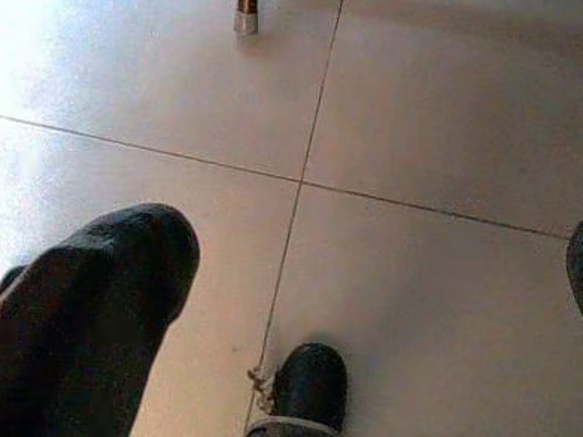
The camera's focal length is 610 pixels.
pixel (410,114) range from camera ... 0.623 meters
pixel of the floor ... (448,115)
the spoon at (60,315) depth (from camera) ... spoon not found
